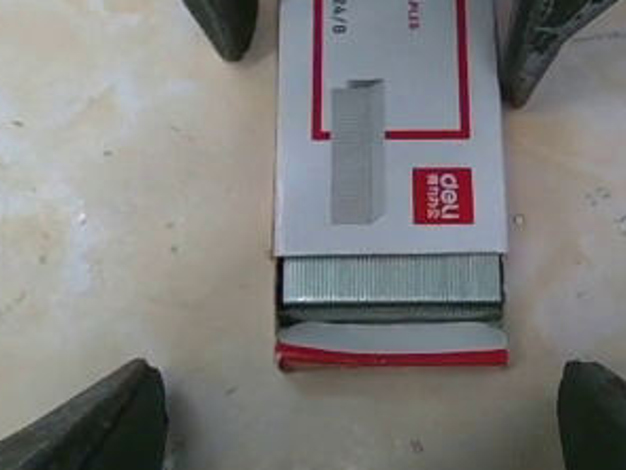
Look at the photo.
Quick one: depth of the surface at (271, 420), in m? 0.153 m
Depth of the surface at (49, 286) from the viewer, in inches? 6.4 in
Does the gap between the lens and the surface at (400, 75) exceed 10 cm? yes
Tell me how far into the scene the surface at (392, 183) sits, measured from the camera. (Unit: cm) 15.2 cm
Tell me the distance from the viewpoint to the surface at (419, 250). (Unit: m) 0.148 m
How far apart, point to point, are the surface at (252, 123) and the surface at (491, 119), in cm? 4.4 cm
